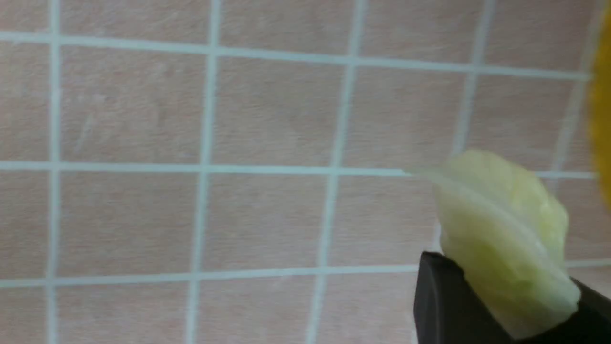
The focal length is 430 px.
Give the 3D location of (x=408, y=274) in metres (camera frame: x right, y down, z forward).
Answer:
(0.048, 0.046, 0.207)

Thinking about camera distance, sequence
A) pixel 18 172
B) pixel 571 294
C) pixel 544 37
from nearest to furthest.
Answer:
pixel 571 294, pixel 18 172, pixel 544 37

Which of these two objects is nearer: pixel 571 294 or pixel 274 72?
pixel 571 294

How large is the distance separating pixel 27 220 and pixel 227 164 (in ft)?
0.263

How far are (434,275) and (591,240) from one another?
0.167m

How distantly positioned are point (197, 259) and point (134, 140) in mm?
56

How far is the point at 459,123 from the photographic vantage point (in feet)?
0.641

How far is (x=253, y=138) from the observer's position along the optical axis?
179 millimetres

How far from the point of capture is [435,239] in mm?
205

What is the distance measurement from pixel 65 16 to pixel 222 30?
0.183ft

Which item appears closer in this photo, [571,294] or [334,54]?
[571,294]

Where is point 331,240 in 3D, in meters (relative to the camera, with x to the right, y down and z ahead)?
(0.011, 0.029, 0.195)

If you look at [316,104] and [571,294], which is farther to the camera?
[316,104]

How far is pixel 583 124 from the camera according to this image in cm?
20.7

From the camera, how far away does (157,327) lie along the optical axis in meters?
0.189

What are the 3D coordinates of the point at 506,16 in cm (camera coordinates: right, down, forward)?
(8.6, -7.0, 18.9)

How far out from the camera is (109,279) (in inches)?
7.09

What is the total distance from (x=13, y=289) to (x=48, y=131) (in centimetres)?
6.6

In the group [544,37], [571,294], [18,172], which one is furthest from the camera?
[544,37]

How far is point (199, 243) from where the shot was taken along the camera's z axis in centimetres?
18.4

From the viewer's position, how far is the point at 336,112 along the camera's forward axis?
0.184 m

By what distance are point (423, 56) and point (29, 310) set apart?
19.5 centimetres

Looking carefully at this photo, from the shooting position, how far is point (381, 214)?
19.7 centimetres
